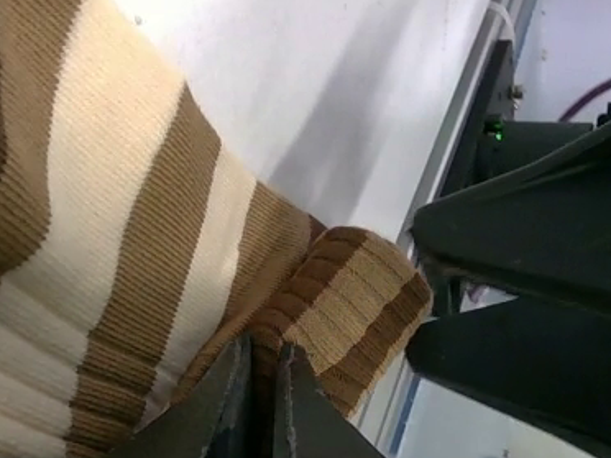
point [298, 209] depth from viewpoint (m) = 0.181
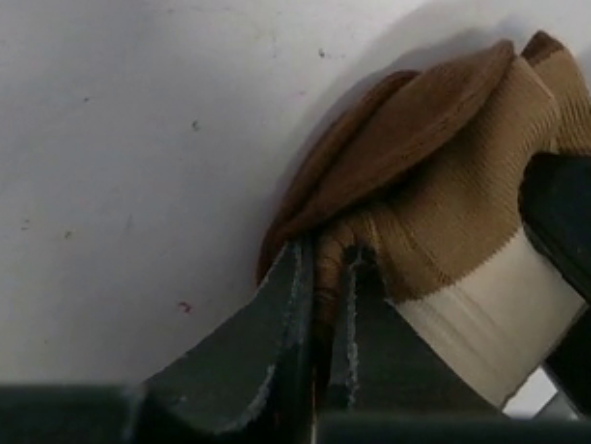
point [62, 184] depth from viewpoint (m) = 0.128
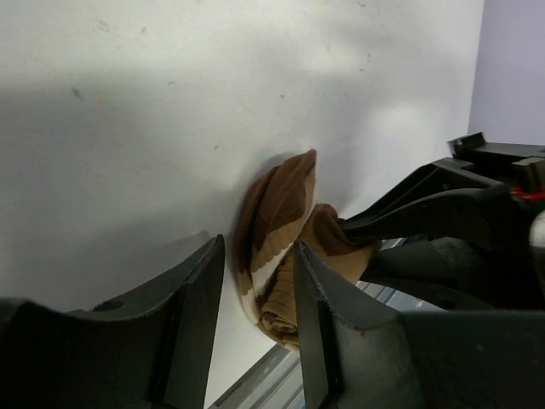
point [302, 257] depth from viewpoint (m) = 0.118
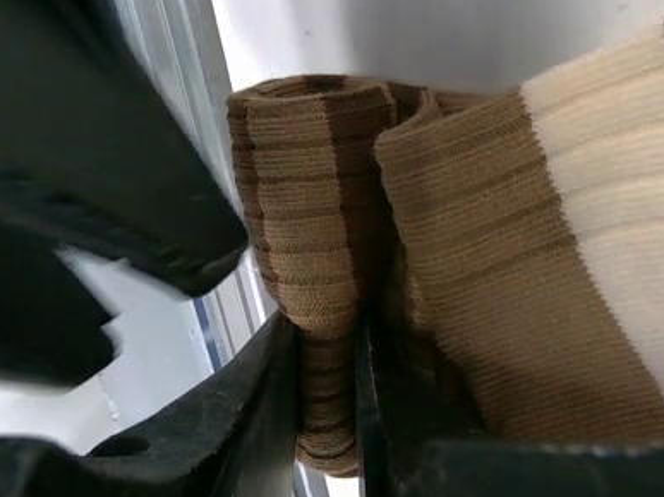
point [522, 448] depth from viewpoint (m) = 0.033
